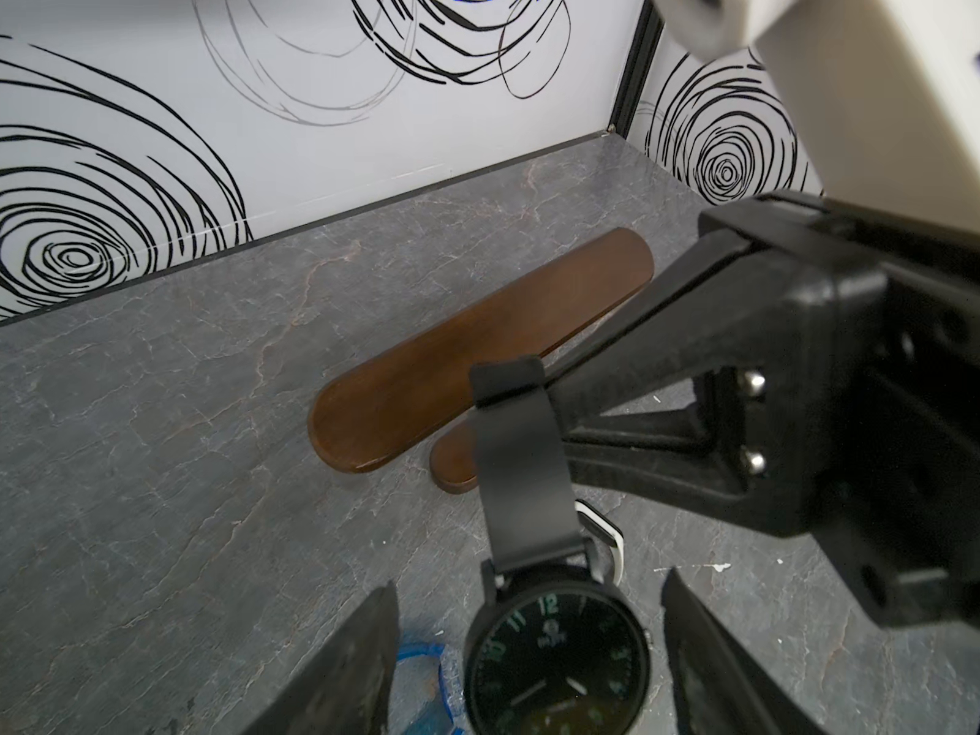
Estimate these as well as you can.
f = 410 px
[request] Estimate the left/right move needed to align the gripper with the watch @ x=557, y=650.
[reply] Right: 0.6 cm.
